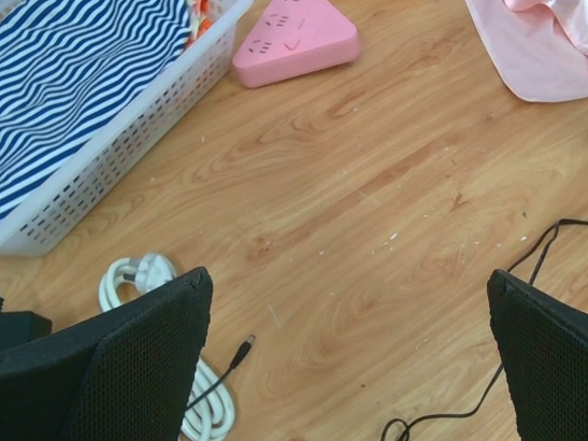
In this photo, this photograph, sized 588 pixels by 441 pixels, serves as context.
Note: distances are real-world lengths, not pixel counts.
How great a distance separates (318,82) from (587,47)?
31.9 cm

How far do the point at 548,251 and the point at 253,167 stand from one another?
30.0 cm

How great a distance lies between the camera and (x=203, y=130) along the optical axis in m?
0.49

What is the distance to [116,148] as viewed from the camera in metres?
0.42

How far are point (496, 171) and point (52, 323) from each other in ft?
1.38

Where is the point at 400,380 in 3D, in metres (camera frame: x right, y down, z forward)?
(0.090, 0.134, 0.382)

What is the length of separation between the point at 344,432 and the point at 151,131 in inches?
12.46

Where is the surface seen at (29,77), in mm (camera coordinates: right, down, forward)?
(-255, -139, 478)

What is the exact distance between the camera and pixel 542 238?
42.1 cm

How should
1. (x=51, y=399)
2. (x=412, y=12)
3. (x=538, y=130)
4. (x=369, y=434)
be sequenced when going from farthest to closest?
(x=412, y=12)
(x=538, y=130)
(x=369, y=434)
(x=51, y=399)

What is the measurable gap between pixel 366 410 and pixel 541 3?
0.49 meters

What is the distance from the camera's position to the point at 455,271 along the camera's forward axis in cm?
41.6

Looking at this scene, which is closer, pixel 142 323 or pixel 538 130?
pixel 142 323

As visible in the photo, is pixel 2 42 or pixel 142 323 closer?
pixel 142 323

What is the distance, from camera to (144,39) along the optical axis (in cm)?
48.2

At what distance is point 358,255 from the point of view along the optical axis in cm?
42.9

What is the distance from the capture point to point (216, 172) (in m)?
0.47

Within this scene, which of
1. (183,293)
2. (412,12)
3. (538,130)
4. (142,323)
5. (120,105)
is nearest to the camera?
(142,323)

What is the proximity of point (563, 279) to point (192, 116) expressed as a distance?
0.40 m

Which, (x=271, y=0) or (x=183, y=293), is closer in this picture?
(x=183, y=293)

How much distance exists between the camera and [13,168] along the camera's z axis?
1.323ft

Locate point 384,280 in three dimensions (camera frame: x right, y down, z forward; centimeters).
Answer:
(8.3, 5.4, 41.8)

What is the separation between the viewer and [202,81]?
0.47 meters
